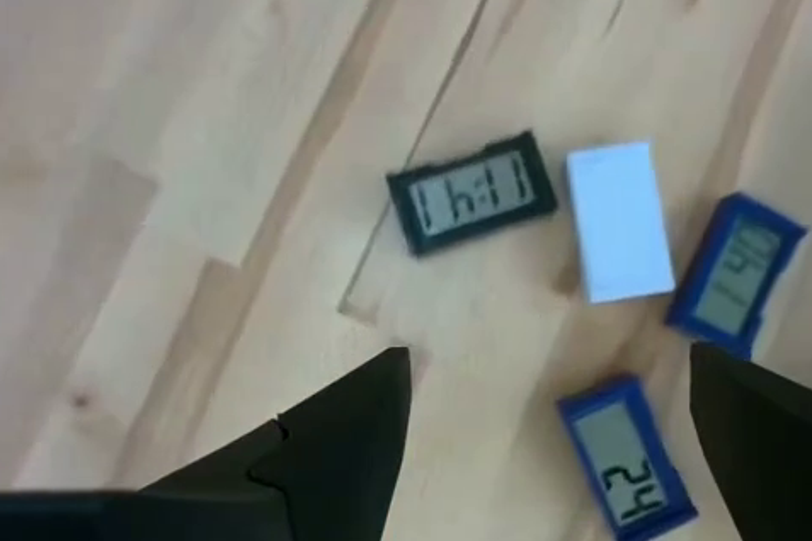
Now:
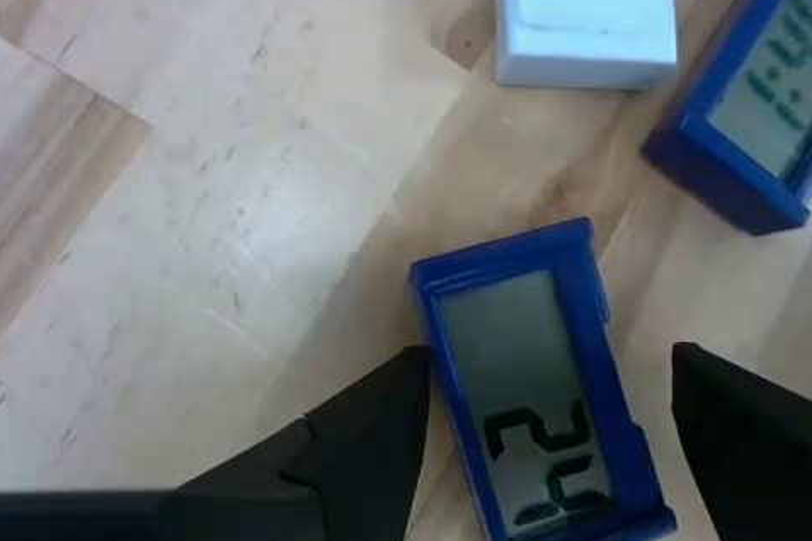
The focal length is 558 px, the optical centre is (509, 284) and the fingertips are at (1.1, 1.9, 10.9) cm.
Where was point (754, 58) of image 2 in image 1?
[716, 274]
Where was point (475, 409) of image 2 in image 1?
[597, 467]
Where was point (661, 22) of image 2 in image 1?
[663, 273]
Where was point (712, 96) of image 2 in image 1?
[695, 301]
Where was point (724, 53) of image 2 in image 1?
[699, 276]
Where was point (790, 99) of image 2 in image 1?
[738, 291]
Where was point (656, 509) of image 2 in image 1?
[688, 507]
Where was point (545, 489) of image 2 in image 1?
[634, 502]
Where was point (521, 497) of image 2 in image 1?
[623, 507]
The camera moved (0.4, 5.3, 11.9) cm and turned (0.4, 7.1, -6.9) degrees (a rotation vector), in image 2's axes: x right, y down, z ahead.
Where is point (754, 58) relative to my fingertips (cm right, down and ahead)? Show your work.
Same point in image 1: (716, 274)
Lens distortion: small
Without the rotation = (716, 274) rotated by (-0.4, -7.1, 6.9) degrees = (640, 298)
Disparity in y = 298 - 58 = 240 px
Pixels from centre = 298 - 284 = 14 px
Depth = (focal length * move down - pixels from centre * move ahead) / disparity = (558 * 5.3 - 14 * 11.9) / 240 = (2957.4 - 166.6) / 240 = 2790.8 / 240 = 11.6 cm
Right of the camera = (x - centre x) * depth / focal length = (754 - 509) * 11.6 / 558 = 5.1 cm
Down from the camera = (y - centre y) * depth / focal length = (58 - 284) * 11.6 / 558 = -4.7 cm
Offset = (right, down, depth) - fingertips = (5.1, -4.7, 11.6) - (1.1, 1.9, 10.9) = (4.0, -6.6, 0.7) cm
Between the fingers? no
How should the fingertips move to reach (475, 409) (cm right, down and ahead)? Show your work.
Same point in image 1: (597, 467)
Lens distortion: small
Without the rotation = (597, 467) rotated by (-0.4, -7.1, 6.9) degrees = (505, 475)
Disparity in y = 475 - 409 = 66 px
Pixels from centre = 475 - 284 = 191 px
Depth = (focal length * move down - pixels from centre * move ahead) / disparity = (558 * 5.3 - 191 * 11.9) / 66 = (2957.4 - 2272.9) / 66 = 684.5 / 66 = 10.4 cm
Right of the camera = (x - centre x) * depth / focal length = (475 - 509) * 10.4 / 558 = -0.6 cm
Down from the camera = (y - centre y) * depth / focal length = (409 - 284) * 10.4 / 558 = 2.3 cm
Offset = (right, down, depth) - fingertips = (-0.6, 2.3, 10.4) - (1.1, 1.9, 10.9) = (-1.7, 0.4, -0.5) cm
Between the fingers? yes
